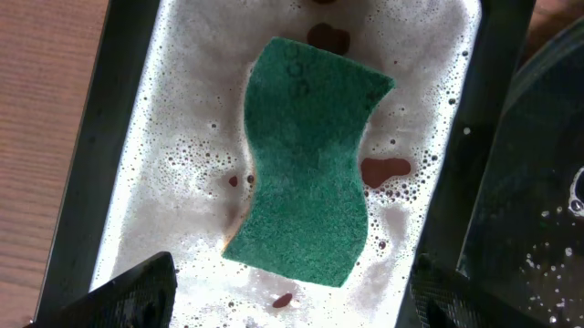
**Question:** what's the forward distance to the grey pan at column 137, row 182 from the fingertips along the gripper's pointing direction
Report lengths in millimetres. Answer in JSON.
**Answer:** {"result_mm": 67}

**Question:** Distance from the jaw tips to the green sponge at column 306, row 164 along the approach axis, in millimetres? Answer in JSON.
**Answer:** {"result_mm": 61}

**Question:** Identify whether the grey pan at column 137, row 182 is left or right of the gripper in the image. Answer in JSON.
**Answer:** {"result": "left"}

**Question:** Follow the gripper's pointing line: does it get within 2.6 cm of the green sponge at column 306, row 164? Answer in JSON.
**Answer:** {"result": true}

